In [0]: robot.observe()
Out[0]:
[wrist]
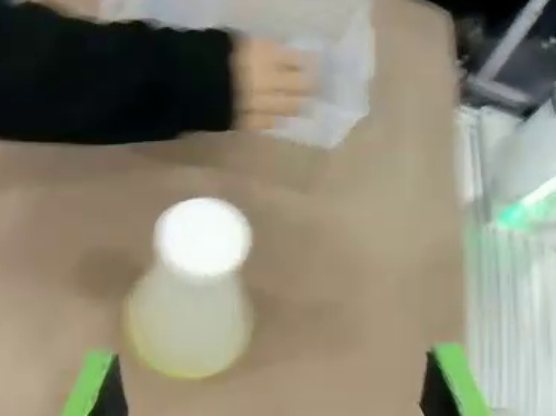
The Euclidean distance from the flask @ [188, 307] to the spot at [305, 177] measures 0.26 m.
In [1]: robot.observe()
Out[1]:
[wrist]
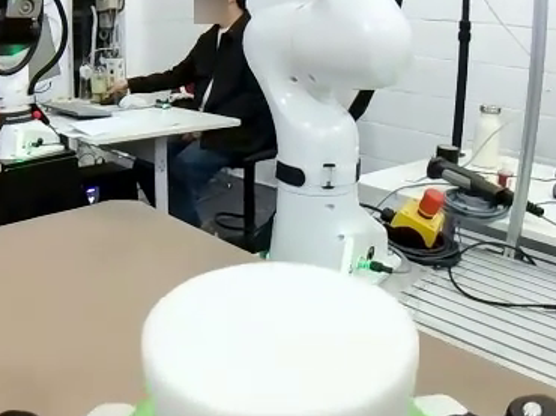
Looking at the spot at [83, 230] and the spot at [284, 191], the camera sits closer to the spot at [83, 230].
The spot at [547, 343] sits 0.63 m from the camera.
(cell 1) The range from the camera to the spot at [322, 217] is 0.70 m.
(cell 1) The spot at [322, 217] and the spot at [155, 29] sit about 3.93 m from each other.
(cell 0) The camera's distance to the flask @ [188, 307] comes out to 0.35 m.
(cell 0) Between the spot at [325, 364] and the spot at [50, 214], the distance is 0.29 m.
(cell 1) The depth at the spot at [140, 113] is 2.10 m.
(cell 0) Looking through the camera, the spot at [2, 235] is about 0.45 m away.
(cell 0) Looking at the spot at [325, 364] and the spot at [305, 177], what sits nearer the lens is the spot at [325, 364].
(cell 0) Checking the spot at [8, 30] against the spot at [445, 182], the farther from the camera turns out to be the spot at [445, 182].
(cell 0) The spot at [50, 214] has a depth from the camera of 0.48 m.
